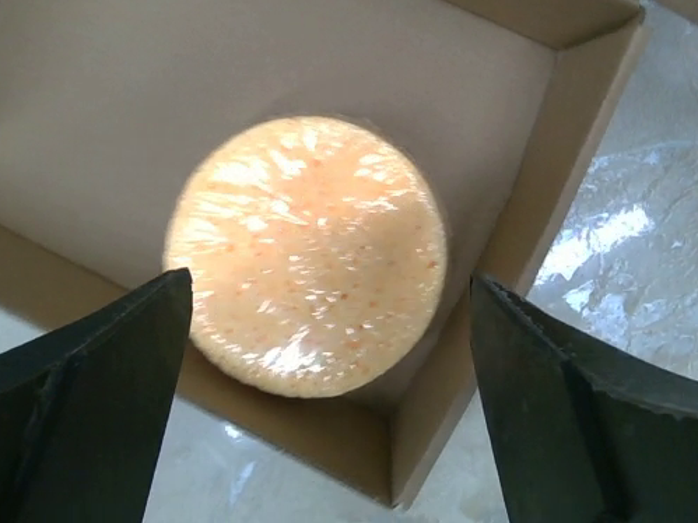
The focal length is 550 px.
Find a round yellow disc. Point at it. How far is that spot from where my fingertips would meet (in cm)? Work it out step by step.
Where the fingertips would meet: at (327, 284), depth ≈ 14.8 cm
Round yellow disc: at (308, 253), depth ≈ 19.9 cm
Ahead = object depth - fingertip depth = 19.9 - 14.8 = 5.1 cm
Right of the fingertips ≈ -1.0 cm
Down from the fingertips ≈ -0.3 cm
Total distance = √(ahead² + right² + down²) = √(5.1² + (-1.0)² + (-0.3)²) = 5.2 cm
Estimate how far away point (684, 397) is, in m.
0.068
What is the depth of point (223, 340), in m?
0.206
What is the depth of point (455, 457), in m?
0.243
